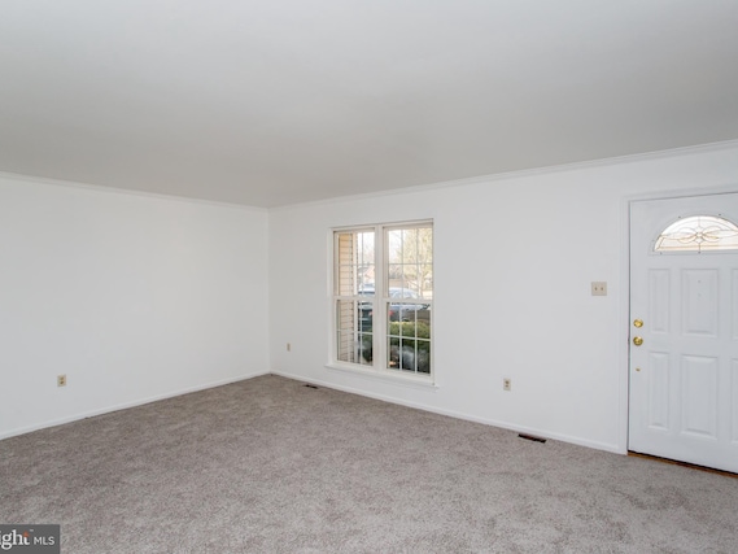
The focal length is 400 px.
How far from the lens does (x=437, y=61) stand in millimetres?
1712

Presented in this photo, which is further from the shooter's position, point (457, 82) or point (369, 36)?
point (457, 82)

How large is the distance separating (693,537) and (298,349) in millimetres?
4321

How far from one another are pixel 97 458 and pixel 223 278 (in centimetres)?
254

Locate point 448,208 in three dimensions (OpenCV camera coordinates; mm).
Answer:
(803, -695, 4033)

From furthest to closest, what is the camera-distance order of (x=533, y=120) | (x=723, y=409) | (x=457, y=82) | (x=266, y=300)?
(x=266, y=300) → (x=723, y=409) → (x=533, y=120) → (x=457, y=82)

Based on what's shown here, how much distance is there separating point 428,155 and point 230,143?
1439mm

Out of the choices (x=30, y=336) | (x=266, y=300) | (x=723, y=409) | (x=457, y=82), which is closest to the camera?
(x=457, y=82)

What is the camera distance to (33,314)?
3860 millimetres

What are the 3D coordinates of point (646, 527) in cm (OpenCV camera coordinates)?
(156, 141, 220)

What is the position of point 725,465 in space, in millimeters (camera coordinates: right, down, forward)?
(2551, 1344, 2772)

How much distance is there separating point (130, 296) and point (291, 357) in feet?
6.78

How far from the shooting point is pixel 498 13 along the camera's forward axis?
54.8 inches

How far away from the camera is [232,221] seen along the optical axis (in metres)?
5.41

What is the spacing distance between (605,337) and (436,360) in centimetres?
158

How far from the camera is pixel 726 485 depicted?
103 inches

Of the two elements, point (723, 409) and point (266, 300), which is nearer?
point (723, 409)

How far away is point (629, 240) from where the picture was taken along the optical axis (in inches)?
122

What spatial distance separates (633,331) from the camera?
10.2ft

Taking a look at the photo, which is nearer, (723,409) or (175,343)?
(723,409)

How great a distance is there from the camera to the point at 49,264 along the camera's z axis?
395cm

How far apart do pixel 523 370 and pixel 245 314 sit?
368cm

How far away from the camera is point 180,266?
489 cm
